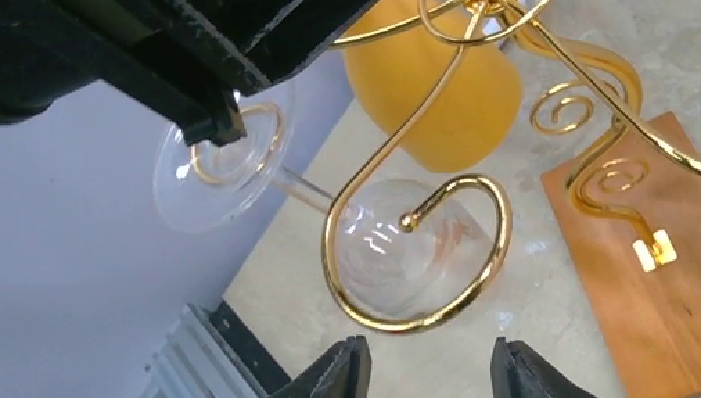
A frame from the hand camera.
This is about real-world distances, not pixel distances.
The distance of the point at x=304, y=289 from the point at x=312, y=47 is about 49.7 centimeters.
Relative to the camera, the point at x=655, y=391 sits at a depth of 38.6 centimeters.
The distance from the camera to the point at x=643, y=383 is 39.3 centimeters.
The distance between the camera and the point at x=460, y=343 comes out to 52.1 centimeters.
